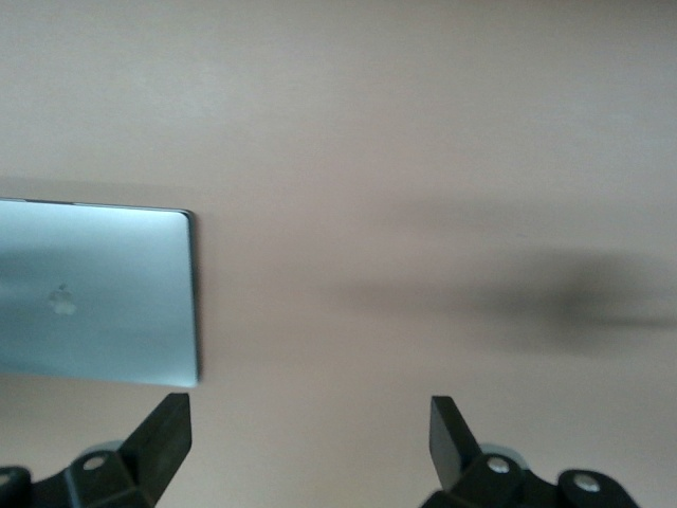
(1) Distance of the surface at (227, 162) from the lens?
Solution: 16.6in.
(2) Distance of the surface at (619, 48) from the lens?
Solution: 15.0in.
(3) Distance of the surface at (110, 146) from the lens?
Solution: 16.6in.
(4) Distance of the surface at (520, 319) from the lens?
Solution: 18.0in.
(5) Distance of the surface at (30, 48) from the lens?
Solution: 15.7in.
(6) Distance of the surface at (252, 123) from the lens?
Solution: 16.2in.
